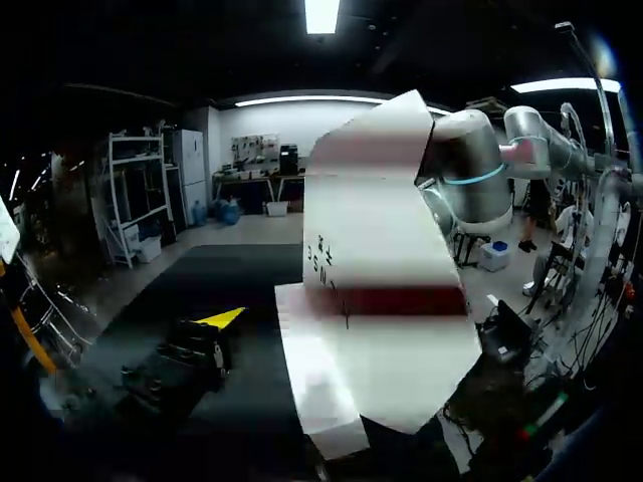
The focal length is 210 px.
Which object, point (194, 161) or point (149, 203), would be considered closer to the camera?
point (149, 203)

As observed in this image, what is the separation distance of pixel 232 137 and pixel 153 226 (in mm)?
3047

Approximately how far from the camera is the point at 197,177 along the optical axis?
12.139ft

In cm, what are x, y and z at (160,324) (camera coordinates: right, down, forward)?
(-35.9, 19.7, 33.4)

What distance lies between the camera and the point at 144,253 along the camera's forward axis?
2.090 m

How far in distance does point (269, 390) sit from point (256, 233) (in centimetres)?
312.6

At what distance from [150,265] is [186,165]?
212.0 centimetres

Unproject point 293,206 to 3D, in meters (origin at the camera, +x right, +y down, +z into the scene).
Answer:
(-0.586, -0.582, 4.167)

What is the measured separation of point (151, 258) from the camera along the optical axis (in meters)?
2.199

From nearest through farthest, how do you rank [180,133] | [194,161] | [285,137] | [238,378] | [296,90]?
[238,378]
[180,133]
[194,161]
[296,90]
[285,137]

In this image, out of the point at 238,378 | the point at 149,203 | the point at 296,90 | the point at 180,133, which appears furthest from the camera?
the point at 296,90

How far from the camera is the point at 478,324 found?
3.675ft

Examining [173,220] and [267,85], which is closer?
[173,220]

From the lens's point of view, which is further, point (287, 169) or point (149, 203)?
point (287, 169)

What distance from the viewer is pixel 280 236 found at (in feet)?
10.110

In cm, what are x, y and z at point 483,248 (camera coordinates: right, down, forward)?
(186.0, 15.1, 194.7)

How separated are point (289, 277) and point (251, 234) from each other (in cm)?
281.5

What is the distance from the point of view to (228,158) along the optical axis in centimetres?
461.3

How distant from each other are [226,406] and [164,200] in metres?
3.763

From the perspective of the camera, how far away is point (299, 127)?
448.5cm

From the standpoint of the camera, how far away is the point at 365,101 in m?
4.332

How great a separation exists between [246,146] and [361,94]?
2.986 m

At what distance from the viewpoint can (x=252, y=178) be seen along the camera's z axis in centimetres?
427.2
